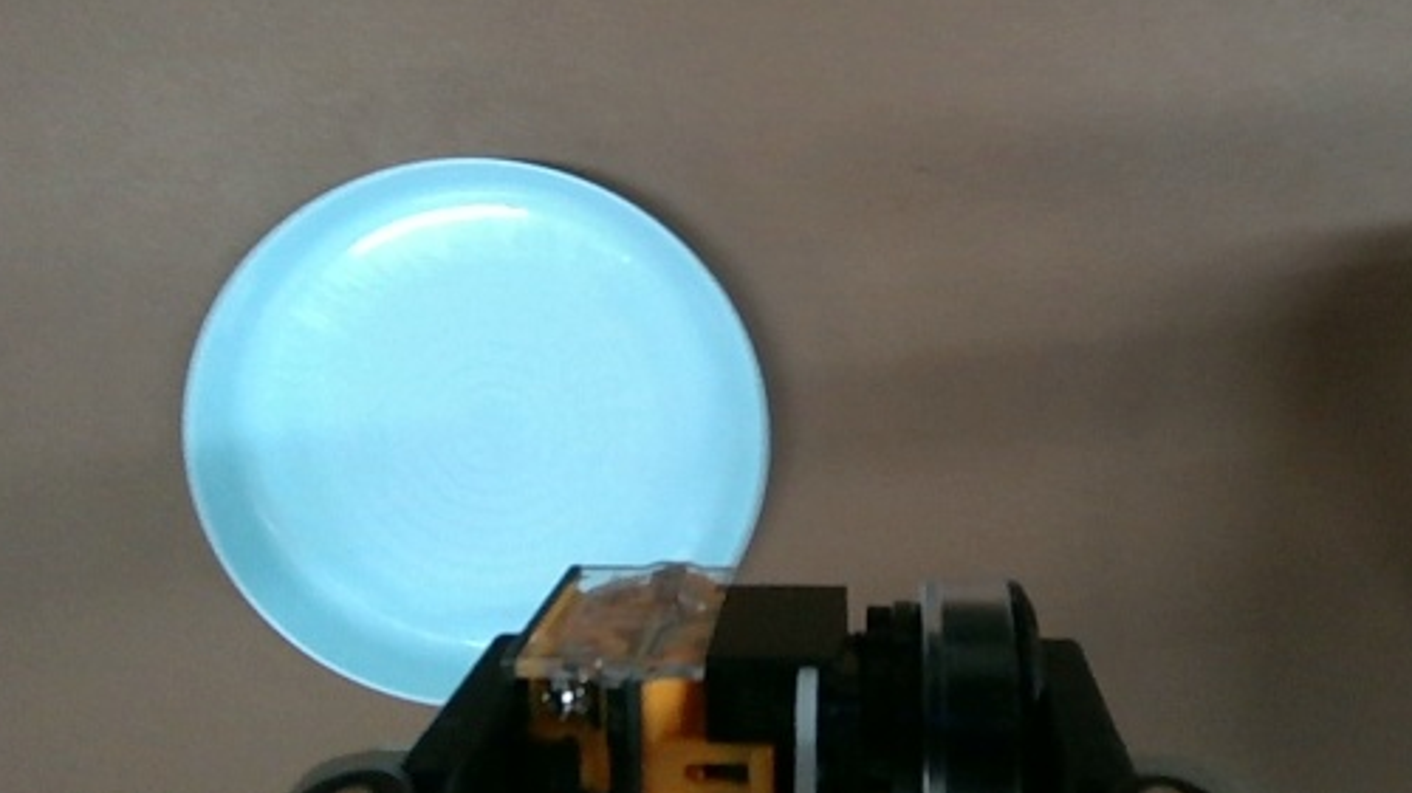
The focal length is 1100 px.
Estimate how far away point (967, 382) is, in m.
0.392
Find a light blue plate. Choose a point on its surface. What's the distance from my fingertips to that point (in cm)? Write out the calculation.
Where the fingertips would meet: at (784, 719), depth ~ 16.4 cm
Light blue plate: at (470, 379), depth ~ 36.5 cm
Forward = object depth - fingertip depth = 36.5 - 16.4 = 20.1 cm
Right of the fingertips ~ -11.8 cm
Down from the fingertips ~ -3.8 cm
Straight-line distance = sqrt(forward**2 + right**2 + down**2) = sqrt(20.1**2 + (-11.8)**2 + (-3.8)**2) = 23.6 cm
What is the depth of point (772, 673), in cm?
13.0
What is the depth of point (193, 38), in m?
0.345
